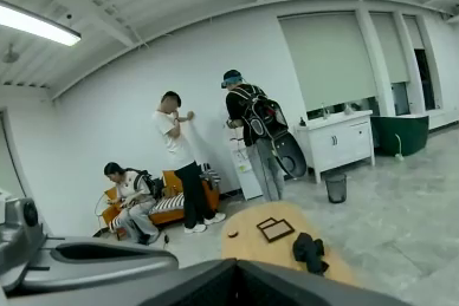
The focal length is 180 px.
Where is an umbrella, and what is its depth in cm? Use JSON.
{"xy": [309, 253], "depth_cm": 64.6}
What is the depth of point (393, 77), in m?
2.45
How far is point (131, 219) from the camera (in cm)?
191.3
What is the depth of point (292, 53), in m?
2.31
